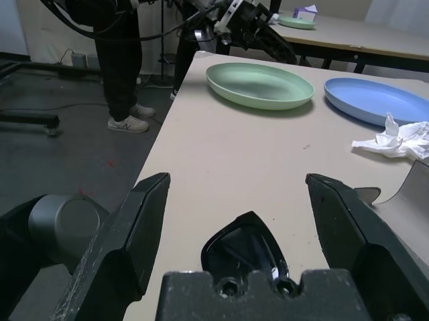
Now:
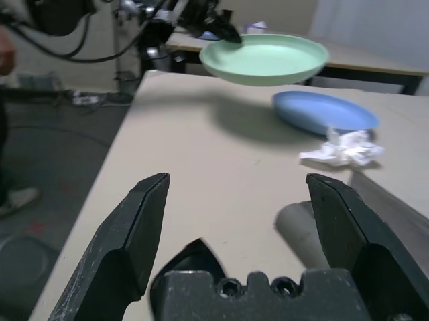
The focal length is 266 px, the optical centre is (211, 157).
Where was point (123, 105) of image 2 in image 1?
[165, 87]
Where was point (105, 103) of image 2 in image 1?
[148, 85]
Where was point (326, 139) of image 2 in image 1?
[384, 129]
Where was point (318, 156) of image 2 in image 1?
[373, 145]
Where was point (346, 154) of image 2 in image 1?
[404, 146]
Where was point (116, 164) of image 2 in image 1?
[170, 137]
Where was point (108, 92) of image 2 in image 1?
[152, 74]
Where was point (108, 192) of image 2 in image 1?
[163, 162]
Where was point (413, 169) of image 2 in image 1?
out of view
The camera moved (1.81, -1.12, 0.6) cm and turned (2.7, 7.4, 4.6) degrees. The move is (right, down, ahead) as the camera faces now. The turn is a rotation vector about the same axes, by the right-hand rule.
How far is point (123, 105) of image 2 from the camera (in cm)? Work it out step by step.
Same point in image 1: (165, 87)
Lens distortion: small
Corrected for the turn = (165, 87) rotated by (-2.7, -7.4, -4.6) degrees = (124, 104)
Disparity in x = 124 - 123 = 1 px, too small to triangulate
Estimated depth ≈ 222.6 cm
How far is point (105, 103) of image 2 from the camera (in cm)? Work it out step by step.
Same point in image 1: (148, 85)
Lens distortion: small
Corrected for the turn = (148, 85) rotated by (-2.7, -7.4, -4.6) degrees = (106, 102)
Disparity in x = 106 - 105 = 1 px, too small to triangulate
Estimated depth ≈ 221.3 cm
